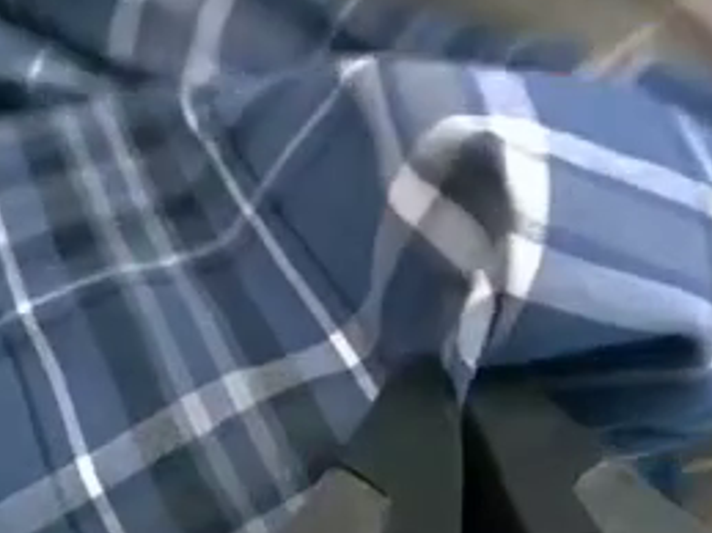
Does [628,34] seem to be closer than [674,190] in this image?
No

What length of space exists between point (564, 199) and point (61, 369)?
0.077 m

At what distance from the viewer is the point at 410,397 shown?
3.53 inches

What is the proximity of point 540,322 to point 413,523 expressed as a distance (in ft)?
0.123

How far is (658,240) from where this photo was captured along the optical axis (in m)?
0.106

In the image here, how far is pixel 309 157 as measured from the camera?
0.130m

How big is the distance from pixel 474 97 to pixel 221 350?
0.052m

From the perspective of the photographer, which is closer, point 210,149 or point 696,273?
point 696,273

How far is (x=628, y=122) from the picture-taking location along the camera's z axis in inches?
4.58

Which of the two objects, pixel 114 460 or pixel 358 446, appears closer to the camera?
pixel 358 446

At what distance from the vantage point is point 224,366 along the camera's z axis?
0.130 meters

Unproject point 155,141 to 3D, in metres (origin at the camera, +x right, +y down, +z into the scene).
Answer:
(-0.034, -0.021, 0.151)

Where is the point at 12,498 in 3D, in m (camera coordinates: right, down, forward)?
(-0.047, 0.032, 0.123)

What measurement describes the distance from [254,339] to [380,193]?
30mm

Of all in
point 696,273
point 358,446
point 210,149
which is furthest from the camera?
point 210,149

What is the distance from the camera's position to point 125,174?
0.488ft

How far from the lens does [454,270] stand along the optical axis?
0.344ft

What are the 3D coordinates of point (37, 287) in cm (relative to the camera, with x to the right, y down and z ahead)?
(-5.0, 0.3, 13.8)

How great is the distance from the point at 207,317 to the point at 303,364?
1.8 cm

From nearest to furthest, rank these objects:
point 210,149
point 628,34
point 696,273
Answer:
point 696,273 → point 210,149 → point 628,34

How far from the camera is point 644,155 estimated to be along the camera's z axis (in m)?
0.113

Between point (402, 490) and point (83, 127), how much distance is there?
106mm

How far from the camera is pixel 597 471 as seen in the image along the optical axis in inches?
2.90
